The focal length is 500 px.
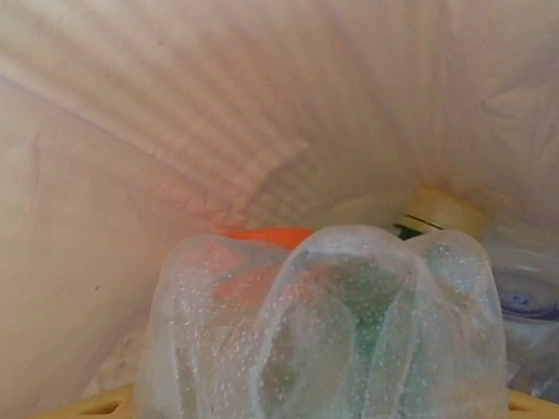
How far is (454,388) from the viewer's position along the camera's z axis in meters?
0.059

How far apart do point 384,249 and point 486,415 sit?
24 millimetres

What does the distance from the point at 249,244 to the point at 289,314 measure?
0.016 metres

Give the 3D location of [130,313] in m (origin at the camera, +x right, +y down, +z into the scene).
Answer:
(-0.032, 0.022, 0.109)

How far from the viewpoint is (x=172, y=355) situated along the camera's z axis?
0.065 m

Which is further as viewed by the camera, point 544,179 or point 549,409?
point 544,179

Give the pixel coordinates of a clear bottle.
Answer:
(315, 354)

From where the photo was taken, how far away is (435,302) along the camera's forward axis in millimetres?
61

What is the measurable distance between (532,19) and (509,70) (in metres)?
0.015

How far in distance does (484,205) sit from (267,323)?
116 mm

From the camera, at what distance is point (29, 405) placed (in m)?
0.092

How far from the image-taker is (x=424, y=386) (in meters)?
0.058

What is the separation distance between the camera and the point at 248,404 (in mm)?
59

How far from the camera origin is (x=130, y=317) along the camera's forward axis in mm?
109

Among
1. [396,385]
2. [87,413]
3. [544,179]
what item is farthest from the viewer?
[544,179]

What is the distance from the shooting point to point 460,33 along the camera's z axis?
87 mm

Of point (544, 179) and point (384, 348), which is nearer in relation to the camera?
point (384, 348)

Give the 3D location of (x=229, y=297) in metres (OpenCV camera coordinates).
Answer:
(-0.007, 0.012, 0.067)
